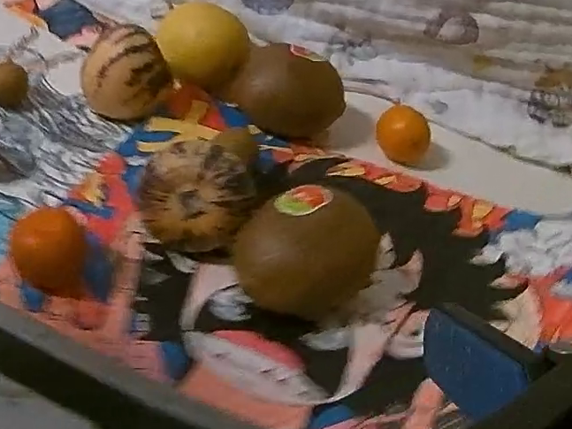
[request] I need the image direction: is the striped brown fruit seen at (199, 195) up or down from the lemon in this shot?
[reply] down
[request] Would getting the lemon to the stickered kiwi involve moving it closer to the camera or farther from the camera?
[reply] closer
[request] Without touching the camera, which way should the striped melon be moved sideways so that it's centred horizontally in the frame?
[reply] right
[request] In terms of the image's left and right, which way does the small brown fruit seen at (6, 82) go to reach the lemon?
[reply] right
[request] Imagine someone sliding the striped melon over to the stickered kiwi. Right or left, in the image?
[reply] right
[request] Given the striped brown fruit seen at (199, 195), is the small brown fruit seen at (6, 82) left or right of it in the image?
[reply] left
